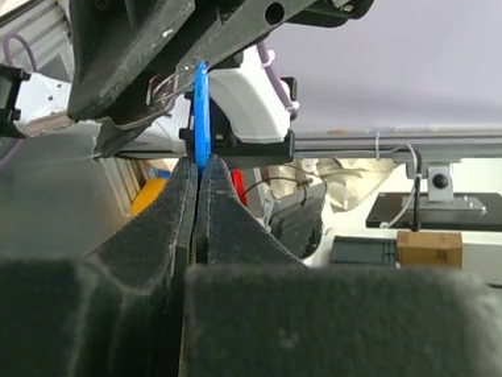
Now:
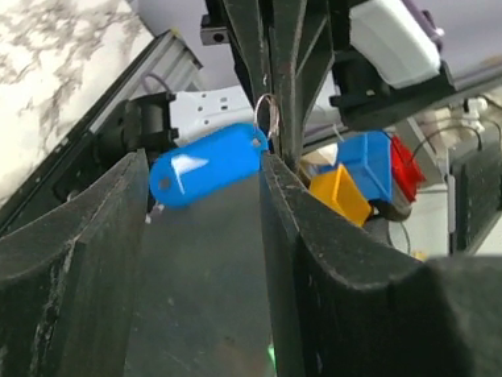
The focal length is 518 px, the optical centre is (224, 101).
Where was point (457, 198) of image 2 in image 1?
hidden
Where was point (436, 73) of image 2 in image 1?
[281, 140]
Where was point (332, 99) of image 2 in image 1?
[181, 131]
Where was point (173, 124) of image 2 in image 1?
[17, 105]
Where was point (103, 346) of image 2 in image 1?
on the gripper
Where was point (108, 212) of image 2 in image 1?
on the gripper
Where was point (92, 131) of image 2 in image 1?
out of view
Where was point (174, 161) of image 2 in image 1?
moved
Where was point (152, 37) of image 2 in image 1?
out of view
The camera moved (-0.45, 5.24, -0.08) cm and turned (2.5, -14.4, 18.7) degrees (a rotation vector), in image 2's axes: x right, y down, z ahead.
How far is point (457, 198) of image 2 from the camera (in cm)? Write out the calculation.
Same point in image 1: hidden, so can't triangulate
Estimated depth ~ 71.4 cm
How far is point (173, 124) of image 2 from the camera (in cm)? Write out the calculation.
Same point in image 1: (17, 105)
Lens distortion: small
With the camera's turn undone = (17, 105) rotated by (-2.5, 14.4, -18.7) degrees = (169, 168)
Shift in y = 168 - 124 = 44 px
Pixels from centre = 168 - 101 = 67 px
Depth = (focal length * move down - pixels from centre * move ahead) / shift = (518 * 5.24 - 67 * (-0.08)) / 44 = (2714.32 - (-5.36)) / 44 = 2719.68 / 44 = 61.8 cm
